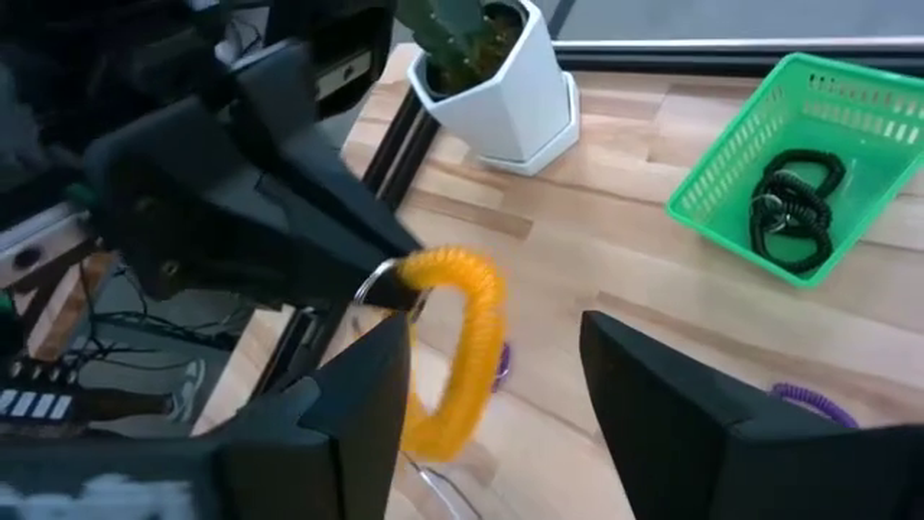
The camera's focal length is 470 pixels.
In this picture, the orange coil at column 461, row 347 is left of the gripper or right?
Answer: Left.
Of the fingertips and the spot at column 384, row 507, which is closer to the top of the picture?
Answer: The fingertips.
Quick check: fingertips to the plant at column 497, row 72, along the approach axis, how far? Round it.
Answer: Approximately 13 inches.
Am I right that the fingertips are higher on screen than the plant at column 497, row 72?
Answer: No.
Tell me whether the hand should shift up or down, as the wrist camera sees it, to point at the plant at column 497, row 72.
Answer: Up.
